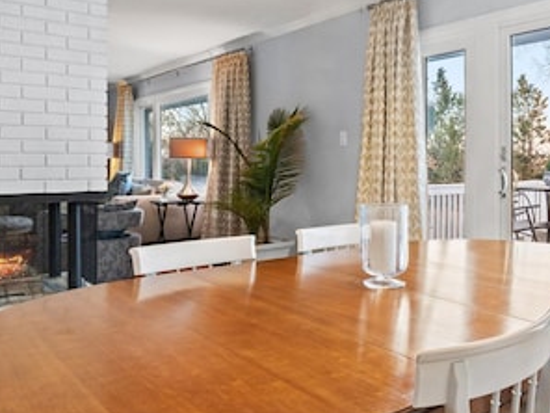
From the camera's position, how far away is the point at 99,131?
128 inches

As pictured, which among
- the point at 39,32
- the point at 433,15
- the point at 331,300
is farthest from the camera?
the point at 433,15

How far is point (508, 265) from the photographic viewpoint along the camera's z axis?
6.32 ft

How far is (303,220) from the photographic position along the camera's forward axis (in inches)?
213

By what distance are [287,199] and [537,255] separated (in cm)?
364

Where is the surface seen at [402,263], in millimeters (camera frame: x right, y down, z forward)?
(375, 163, 1641)

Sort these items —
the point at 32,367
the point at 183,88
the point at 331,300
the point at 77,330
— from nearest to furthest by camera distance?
the point at 32,367 < the point at 77,330 < the point at 331,300 < the point at 183,88

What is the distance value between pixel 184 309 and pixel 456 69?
3142 millimetres

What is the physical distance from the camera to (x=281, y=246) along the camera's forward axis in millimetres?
5162

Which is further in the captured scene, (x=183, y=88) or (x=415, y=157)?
(x=183, y=88)

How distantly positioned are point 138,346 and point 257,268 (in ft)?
2.61

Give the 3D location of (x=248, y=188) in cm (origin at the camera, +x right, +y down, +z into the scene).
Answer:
(-24, -17, 531)

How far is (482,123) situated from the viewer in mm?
3629

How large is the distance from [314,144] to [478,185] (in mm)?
1857

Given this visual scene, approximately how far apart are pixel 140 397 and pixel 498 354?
564 millimetres

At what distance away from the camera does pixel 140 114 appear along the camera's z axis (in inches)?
356

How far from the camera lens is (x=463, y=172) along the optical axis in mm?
3819

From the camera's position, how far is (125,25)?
18.0 feet

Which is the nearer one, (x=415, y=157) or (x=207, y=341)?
(x=207, y=341)

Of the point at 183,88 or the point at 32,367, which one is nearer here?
the point at 32,367

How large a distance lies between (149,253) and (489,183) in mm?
2535

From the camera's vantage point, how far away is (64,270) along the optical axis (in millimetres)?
3314

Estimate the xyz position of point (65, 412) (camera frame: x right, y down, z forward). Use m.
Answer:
(-0.30, 0.30, 0.87)
